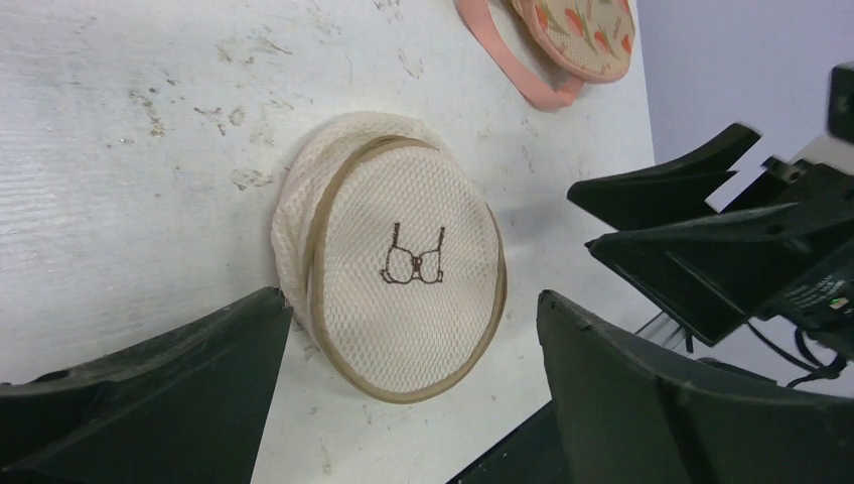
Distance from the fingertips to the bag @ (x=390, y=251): 0.113 m.
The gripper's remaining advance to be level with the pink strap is 0.297 m.
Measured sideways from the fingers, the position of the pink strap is 0.120 m right.
